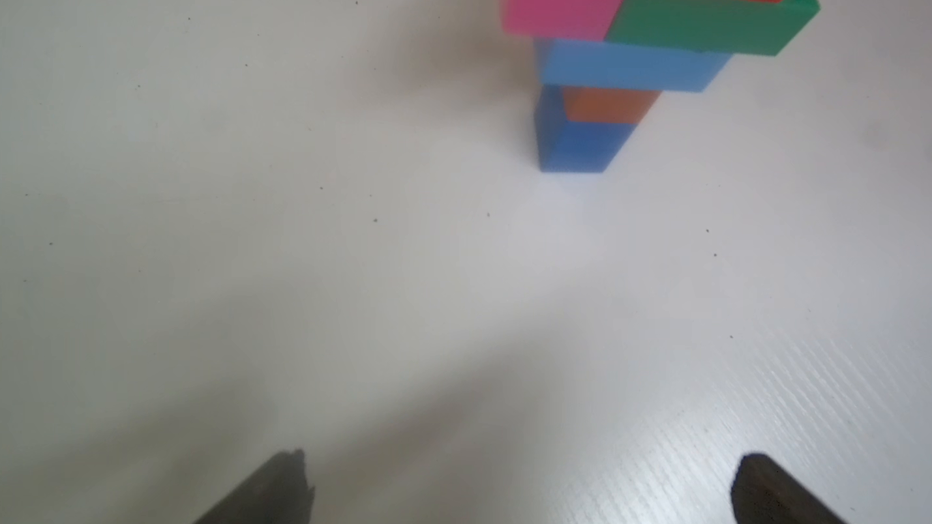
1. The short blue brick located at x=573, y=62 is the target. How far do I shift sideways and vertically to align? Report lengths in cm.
1.5 centimetres right, 7.0 centimetres up
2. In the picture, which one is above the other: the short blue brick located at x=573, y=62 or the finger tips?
the short blue brick located at x=573, y=62
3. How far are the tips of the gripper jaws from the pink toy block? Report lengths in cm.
approximately 10.4 centimetres
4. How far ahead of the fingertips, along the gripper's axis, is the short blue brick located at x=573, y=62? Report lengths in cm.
approximately 7.4 centimetres
